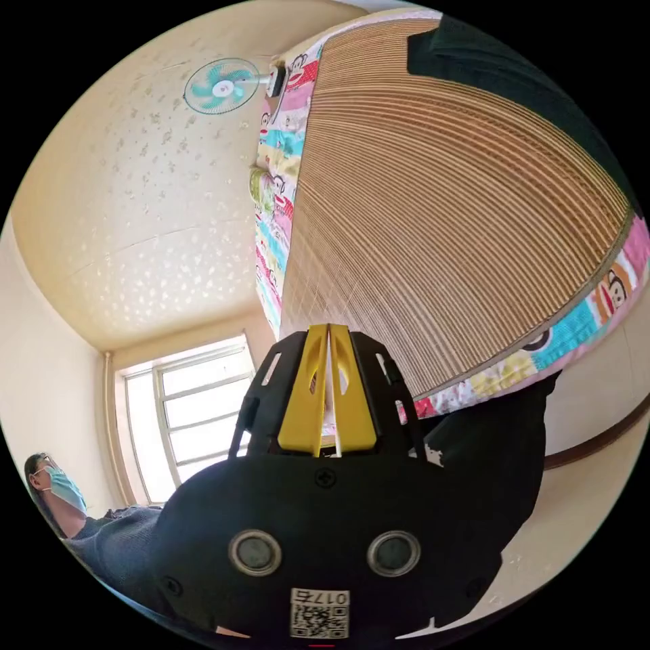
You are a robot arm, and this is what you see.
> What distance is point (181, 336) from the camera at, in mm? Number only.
1987
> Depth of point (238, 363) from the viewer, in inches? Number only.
87.5
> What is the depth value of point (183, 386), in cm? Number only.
190.4
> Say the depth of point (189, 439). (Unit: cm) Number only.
167.0
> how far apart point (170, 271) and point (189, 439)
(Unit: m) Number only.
1.850
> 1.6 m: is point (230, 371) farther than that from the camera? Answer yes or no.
yes
